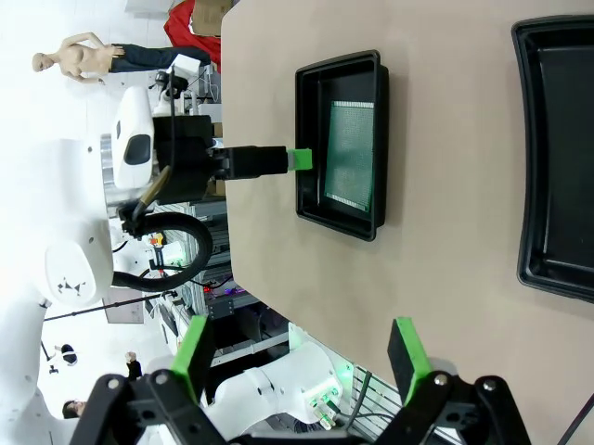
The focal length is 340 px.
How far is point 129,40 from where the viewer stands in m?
2.637

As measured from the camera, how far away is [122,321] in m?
2.508

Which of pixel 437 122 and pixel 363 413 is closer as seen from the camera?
pixel 437 122

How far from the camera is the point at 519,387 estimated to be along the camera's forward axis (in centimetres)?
22.8

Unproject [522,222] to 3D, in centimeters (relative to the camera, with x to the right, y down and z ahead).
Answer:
(18.0, -0.8, 22.2)

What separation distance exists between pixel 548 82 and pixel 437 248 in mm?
182

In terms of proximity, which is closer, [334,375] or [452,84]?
[452,84]

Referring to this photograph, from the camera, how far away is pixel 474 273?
265 mm

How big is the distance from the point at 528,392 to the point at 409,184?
233 millimetres

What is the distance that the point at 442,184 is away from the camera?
28.2 centimetres

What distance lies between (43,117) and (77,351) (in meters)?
2.156

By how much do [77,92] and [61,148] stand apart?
313.8 centimetres

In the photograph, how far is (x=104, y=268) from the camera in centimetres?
27.8

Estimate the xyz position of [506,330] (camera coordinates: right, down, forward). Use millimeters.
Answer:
(183, 86, 241)

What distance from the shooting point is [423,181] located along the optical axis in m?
0.297

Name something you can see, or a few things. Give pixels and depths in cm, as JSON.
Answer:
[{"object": "BCB", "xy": [353, 152], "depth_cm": 36.8}, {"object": "bare tray", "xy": [556, 158], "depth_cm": 18.6}]

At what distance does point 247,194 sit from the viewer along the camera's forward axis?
60.8 cm

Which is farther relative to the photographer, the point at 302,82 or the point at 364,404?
the point at 364,404
